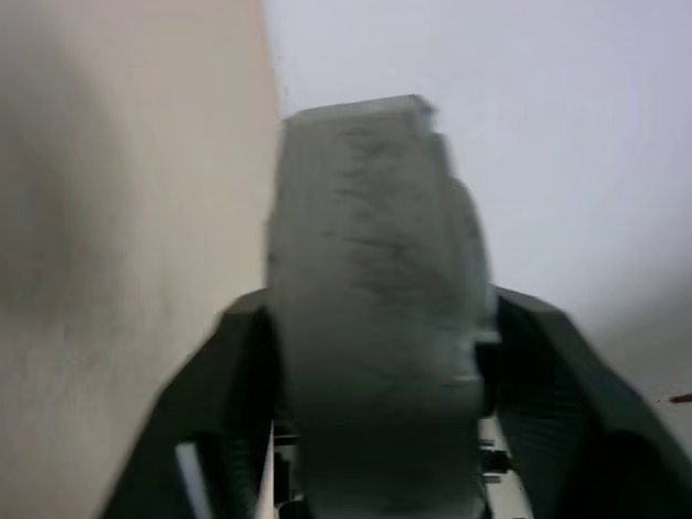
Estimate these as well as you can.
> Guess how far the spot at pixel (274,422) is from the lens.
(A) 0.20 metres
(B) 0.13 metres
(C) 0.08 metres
C
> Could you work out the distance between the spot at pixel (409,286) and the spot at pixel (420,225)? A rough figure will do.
0.01 metres
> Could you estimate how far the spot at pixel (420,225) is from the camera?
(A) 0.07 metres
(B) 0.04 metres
A
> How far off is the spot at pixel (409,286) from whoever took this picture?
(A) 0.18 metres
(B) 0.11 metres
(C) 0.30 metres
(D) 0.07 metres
D
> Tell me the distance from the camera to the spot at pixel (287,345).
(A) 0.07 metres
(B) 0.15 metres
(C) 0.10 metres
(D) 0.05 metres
A
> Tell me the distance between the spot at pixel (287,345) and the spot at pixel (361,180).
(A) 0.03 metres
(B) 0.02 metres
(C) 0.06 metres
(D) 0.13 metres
A
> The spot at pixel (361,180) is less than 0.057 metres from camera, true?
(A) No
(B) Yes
A
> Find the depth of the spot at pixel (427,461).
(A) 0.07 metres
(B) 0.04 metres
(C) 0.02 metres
A
